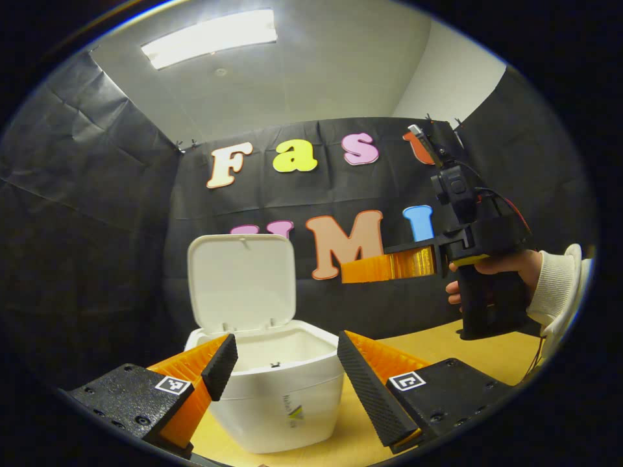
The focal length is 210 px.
> Is it the case that the surface at (242, 146) is closer to the camera than the surface at (414, 293)? True or false?
False
> how far the surface at (146, 200) from the surface at (256, 159)
Report lengths in centimeters. Use a full sentence.
Between the surface at (146, 200) and the surface at (256, 159), the distance is 59.3 centimetres.
> depth from camera for the surface at (274, 377)
Report lengths in centimeters. Use a full sentence.
The surface at (274, 377) sits 16.8 centimetres from the camera.
> Need the closer of the surface at (256, 159) and the surface at (378, 249) to the camera. Use a full sentence.
Weighing the surface at (256, 159) against the surface at (378, 249) for camera distance, the nearer is the surface at (378, 249).
> Give the depth of the surface at (146, 200) relative to the camera. Report lengths in centimeters. Use a full sentence.
The surface at (146, 200) appears at a camera distance of 68.9 centimetres.
> I'd like to know the distance between the surface at (274, 377) and the surface at (414, 293). Report lengths in centimeters. Use a full sentence.
The direct distance between the surface at (274, 377) and the surface at (414, 293) works out to 79.6 centimetres.
